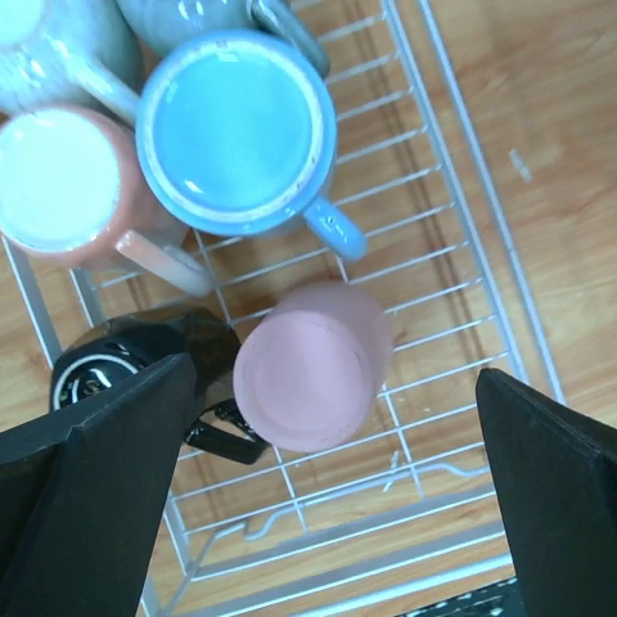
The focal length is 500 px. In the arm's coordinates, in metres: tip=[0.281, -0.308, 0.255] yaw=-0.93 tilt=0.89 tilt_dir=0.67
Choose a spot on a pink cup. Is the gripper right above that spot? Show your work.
Pink cup: at (311, 365)
Where the gripper would land: (340, 360)
Offset right in the image ≈ -0.012 m
Offset up in the image ≈ -0.002 m
Image right, in the arm's axes = (cos(yaw), sin(yaw)) = (cos(-0.93), sin(-0.93)) = (0.598, -0.802)
Image up, in the arm's axes = (-sin(yaw), cos(yaw)) = (0.802, 0.598)
Move = offset right × image right + offset up × image up = -0.012 × (0.598, -0.802) + (-0.002) × (0.802, 0.598) = (-0.009, 0.008) m
Goal = tip + move = (0.281, -0.308) + (-0.009, 0.008) = (0.272, -0.300) m
Length of the move = √((-0.009)² + 0.008²) = 0.012 m
Lined up (within 0.02 m)? 0.012 < 0.02, so yes
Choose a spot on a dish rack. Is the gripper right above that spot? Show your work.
Dish rack: at (300, 517)
Where the gripper would land: (340, 360)
Offset right in the image ≈ -0.034 m
Offset up in the image ≈ -0.136 m
Image right, in the arm's axes = (cos(yaw), sin(yaw)) = (cos(-0.93), sin(-0.93)) = (0.598, -0.802)
Image up, in the arm's axes = (-sin(yaw), cos(yaw)) = (0.802, 0.598)
Move = offset right × image right + offset up × image up = -0.034 × (0.598, -0.802) + (-0.136) × (0.802, 0.598) = (-0.129, -0.054) m
Goal = tip + move = (0.281, -0.308) + (-0.129, -0.054) = (0.152, -0.362) m
Length of the move = √((-0.129)² + (-0.054)²) = 0.140 m
Lined up (within 0.02 m)? 0.140 ≥ 0.02, so no
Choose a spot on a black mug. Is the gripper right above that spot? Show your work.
Black mug: at (115, 350)
Where the gripper would land: (340, 360)
Offset right in the image ≈ -0.103 m
Offset up in the image ≈ 0.001 m
Image right, in the arm's axes = (cos(yaw), sin(yaw)) = (cos(-0.93), sin(-0.93)) = (0.598, -0.802)
Image up, in the arm's axes = (-sin(yaw), cos(yaw)) = (0.802, 0.598)
Move = offset right × image right + offset up × image up = -0.103 × (0.598, -0.802) + 0.001 × (0.802, 0.598) = (-0.061, 0.083) m
Goal = tip + move = (0.281, -0.308) + (-0.061, 0.083) = (0.220, -0.225) m
Length of the move = √((-0.061)² + 0.083²) = 0.103 m
Lined up (within 0.02 m)? 0.103 ≥ 0.02, so no
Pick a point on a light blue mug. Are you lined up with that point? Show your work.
Light blue mug: at (234, 112)
Where the gripper would land: (340, 360)
Offset right in the image ≈ -0.057 m
Offset up in the image ≈ 0.118 m
Image right, in the arm's axes = (cos(yaw), sin(yaw)) = (cos(-0.93), sin(-0.93)) = (0.598, -0.802)
Image up, in the arm's axes = (-sin(yaw), cos(yaw)) = (0.802, 0.598)
Move = offset right × image right + offset up × image up = -0.057 × (0.598, -0.802) + 0.118 × (0.802, 0.598) = (0.061, 0.116) m
Goal = tip + move = (0.281, -0.308) + (0.061, 0.116) = (0.342, -0.192) m
Length of the move = √(0.061² + 0.116²) = 0.131 m
Lined up (within 0.02 m)? 0.131 ≥ 0.02, so no
